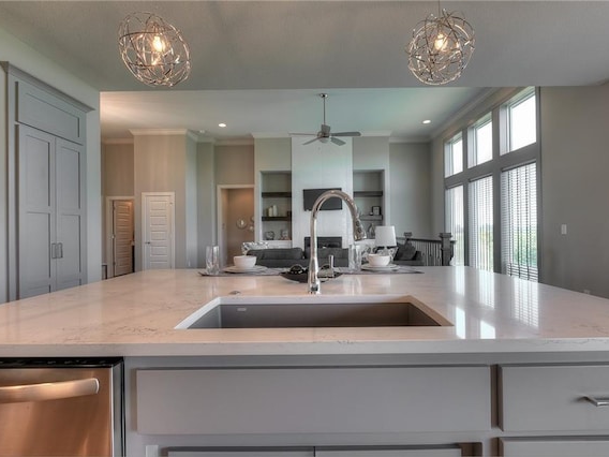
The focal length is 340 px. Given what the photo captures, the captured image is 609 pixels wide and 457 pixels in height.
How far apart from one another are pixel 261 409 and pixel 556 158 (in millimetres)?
5063

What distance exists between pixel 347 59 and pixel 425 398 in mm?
3152

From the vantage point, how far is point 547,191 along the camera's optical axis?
14.8 feet

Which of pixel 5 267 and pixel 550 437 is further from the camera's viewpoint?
pixel 5 267

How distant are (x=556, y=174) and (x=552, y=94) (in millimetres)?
1037

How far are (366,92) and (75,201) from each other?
14.0 feet

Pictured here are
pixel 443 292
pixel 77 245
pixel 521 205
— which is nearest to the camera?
pixel 443 292

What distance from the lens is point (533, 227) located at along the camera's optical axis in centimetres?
484

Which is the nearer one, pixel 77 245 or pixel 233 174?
pixel 77 245

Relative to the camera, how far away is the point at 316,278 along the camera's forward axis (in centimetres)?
138

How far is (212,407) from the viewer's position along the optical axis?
0.77 meters

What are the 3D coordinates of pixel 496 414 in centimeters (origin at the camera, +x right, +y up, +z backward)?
(43, -42, -76)

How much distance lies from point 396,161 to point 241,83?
5888 millimetres

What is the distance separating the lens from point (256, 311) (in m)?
1.35

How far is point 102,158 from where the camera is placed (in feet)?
27.0

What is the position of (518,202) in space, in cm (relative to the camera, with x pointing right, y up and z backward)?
(327, 40, -518)

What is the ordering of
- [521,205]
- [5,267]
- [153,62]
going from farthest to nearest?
[521,205], [5,267], [153,62]

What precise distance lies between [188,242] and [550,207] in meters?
6.55

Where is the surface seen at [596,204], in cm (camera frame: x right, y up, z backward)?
(335, 28, -387)

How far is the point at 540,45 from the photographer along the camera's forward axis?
2934 mm

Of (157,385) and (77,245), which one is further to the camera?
(77,245)

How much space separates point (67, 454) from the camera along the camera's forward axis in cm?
75

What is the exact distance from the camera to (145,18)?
2580 millimetres
